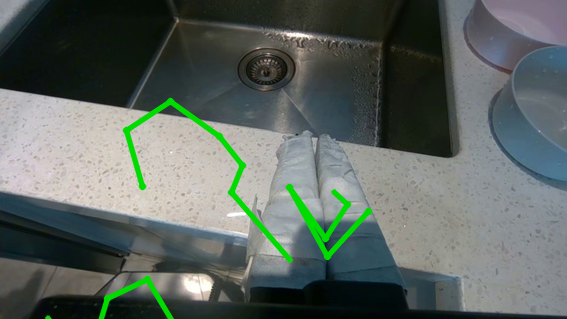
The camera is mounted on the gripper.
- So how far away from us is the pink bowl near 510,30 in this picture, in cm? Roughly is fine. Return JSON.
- {"value_cm": 28}
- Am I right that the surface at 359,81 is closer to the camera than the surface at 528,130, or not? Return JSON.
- {"value": false}
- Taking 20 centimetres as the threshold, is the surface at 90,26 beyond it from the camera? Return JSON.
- {"value": true}
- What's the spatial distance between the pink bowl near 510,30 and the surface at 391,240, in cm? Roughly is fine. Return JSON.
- {"value_cm": 25}
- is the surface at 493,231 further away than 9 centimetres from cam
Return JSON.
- {"value": true}
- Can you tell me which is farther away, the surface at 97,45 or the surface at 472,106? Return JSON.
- {"value": "surface at 97,45"}
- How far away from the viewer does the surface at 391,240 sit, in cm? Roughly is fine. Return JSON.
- {"value_cm": 21}
